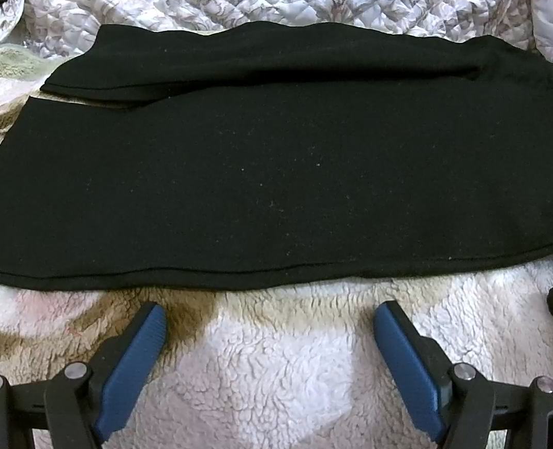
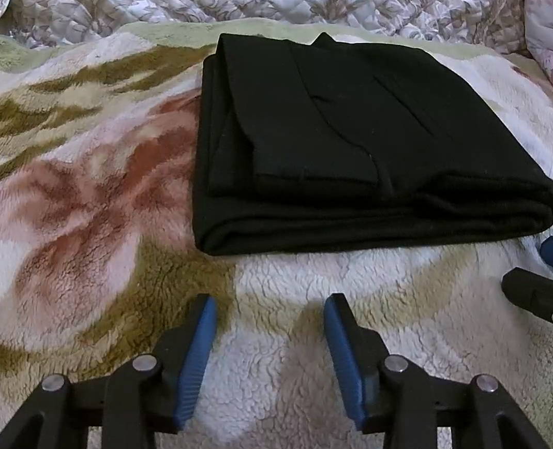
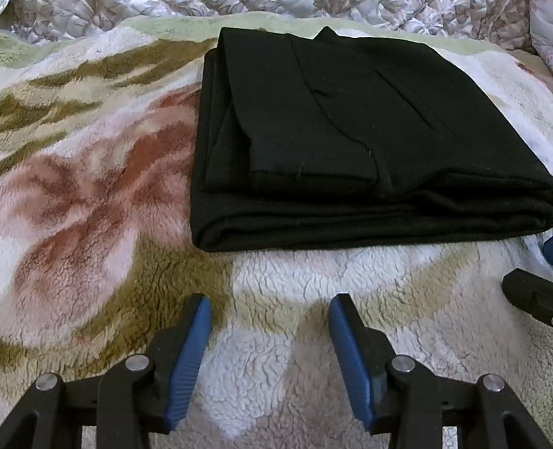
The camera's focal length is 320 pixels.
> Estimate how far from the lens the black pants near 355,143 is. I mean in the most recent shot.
127 millimeters
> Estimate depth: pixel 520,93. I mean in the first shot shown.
217 millimeters
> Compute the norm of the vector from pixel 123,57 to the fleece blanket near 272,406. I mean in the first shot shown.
278 millimeters
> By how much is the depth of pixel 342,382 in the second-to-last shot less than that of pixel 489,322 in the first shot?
21 millimeters
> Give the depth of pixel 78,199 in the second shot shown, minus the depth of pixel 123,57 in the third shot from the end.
-59 millimeters
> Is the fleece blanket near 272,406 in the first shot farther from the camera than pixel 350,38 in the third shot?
no
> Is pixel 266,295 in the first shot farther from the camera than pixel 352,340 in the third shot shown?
yes
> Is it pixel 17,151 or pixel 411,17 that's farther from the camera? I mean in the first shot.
pixel 411,17
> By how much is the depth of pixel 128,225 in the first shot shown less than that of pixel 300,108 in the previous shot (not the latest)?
27 millimeters
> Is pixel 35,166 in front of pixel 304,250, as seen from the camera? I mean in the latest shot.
no
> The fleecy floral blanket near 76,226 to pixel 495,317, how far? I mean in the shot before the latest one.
220 millimeters
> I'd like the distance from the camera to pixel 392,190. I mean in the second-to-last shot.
122 millimeters
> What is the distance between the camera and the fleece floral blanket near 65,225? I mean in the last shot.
152 millimeters
